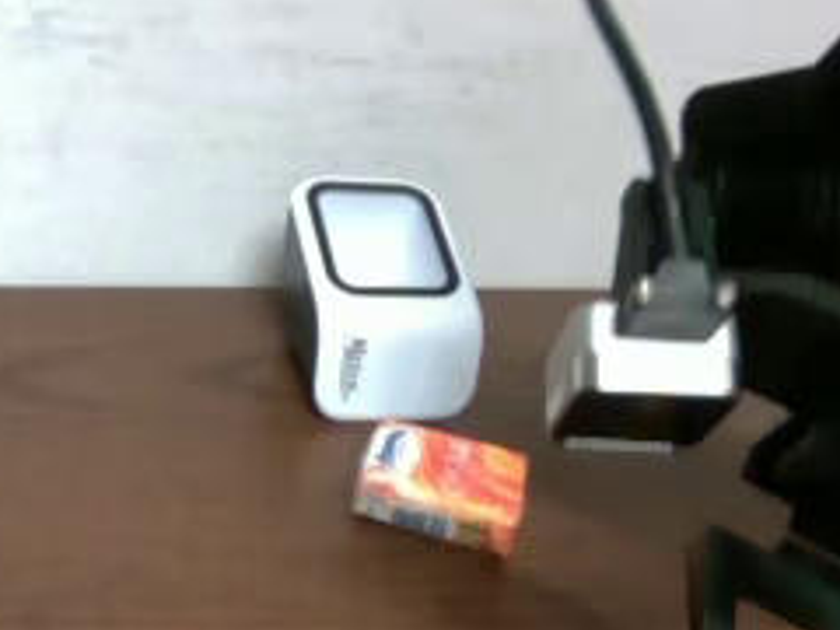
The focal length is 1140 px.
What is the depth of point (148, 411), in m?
0.570
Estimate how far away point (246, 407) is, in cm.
58.7
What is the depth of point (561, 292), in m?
0.752
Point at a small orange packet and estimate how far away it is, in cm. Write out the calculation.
Location: (439, 484)
Opposite edges: (363, 466), (522, 506)
Apparent size = √((522 - 363)² + (506 - 466)²) = 164 px
True size ≈ 7.4 cm
Depth = focal length · true size / apparent size = 1140 · 7.4 / 164 = 51.4 cm
